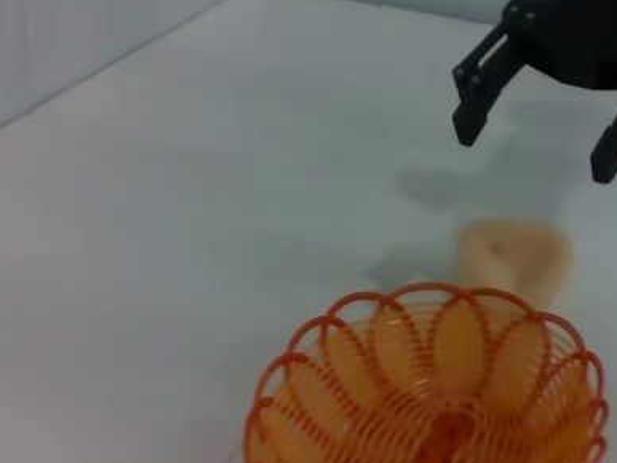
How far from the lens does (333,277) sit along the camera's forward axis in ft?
1.75

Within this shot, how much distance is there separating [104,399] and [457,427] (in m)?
0.16

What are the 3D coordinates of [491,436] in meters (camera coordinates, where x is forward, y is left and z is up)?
(0.409, -0.078, -0.088)

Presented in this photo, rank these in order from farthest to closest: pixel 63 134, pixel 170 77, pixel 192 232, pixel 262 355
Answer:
pixel 170 77, pixel 63 134, pixel 192 232, pixel 262 355

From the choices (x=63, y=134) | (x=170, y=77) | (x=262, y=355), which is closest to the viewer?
(x=262, y=355)

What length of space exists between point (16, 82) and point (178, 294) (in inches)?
9.12

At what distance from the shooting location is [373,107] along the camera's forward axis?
74.5 centimetres

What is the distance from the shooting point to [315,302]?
512 mm

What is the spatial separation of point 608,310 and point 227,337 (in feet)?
0.69

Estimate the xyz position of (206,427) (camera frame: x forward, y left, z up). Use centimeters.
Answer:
(42.5, 4.4, -8.6)

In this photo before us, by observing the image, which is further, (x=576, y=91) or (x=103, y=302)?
(x=576, y=91)

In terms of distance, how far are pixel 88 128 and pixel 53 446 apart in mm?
309

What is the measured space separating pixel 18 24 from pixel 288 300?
0.28 meters

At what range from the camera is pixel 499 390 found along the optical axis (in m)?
0.43

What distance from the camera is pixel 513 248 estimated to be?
0.52 meters

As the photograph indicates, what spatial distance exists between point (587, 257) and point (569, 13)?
0.491 ft

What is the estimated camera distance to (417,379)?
0.43 meters

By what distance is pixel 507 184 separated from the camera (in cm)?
64.9

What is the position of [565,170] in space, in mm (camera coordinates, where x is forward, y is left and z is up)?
(673, -179, 43)

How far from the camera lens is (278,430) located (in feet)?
1.22

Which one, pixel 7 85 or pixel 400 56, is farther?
pixel 400 56

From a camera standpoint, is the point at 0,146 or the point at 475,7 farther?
the point at 475,7

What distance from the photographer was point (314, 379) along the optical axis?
0.40 meters
